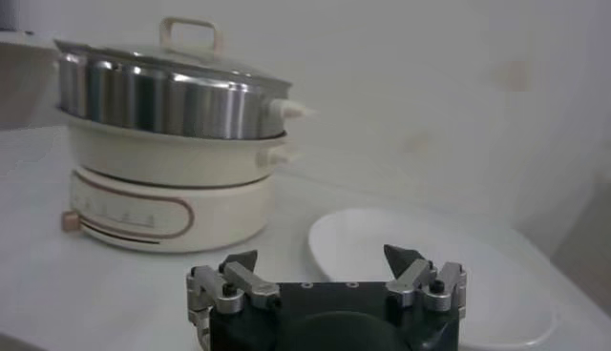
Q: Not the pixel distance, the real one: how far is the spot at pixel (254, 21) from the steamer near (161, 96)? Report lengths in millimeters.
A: 503 mm
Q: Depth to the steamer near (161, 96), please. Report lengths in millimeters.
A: 320 mm
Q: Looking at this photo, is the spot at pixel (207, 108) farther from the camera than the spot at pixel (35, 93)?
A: No
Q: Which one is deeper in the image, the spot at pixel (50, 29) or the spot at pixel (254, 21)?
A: The spot at pixel (50, 29)
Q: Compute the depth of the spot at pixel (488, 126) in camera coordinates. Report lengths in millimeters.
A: 666 mm
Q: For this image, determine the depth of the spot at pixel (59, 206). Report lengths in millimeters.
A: 453 mm
